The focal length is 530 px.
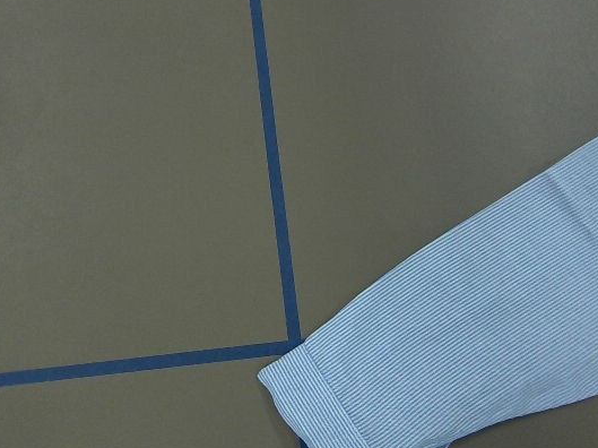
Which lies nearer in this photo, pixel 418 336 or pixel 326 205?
pixel 418 336

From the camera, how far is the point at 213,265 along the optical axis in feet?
1.352

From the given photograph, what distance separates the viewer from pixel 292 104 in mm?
450

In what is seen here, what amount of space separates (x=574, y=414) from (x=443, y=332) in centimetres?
11.2

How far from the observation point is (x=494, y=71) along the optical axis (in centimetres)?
46.2

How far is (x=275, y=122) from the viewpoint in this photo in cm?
44.5

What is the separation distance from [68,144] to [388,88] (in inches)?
10.79

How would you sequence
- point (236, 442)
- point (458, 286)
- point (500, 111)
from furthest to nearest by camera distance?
point (500, 111), point (458, 286), point (236, 442)

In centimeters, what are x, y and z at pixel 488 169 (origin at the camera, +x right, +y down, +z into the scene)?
(15.5, -4.5, 43.9)

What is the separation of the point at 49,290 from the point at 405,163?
11.91 inches

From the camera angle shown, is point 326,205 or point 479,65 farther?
point 479,65

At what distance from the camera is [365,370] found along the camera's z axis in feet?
1.283

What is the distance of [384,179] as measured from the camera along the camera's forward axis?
0.434 metres

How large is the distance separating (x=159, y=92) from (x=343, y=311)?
9.48 inches

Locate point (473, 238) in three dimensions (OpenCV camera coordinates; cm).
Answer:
(13.8, 1.1, 42.2)

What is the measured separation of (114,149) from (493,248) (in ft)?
1.043

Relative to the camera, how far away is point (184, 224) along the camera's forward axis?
420mm

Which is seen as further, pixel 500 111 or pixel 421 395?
pixel 500 111

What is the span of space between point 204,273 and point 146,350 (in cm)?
7.3

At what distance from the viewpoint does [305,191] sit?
43.0 cm

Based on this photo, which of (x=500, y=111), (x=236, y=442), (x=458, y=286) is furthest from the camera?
(x=500, y=111)

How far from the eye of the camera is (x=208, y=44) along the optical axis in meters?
0.463

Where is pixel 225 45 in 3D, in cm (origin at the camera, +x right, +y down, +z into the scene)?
(-6.4, -15.6, 46.3)
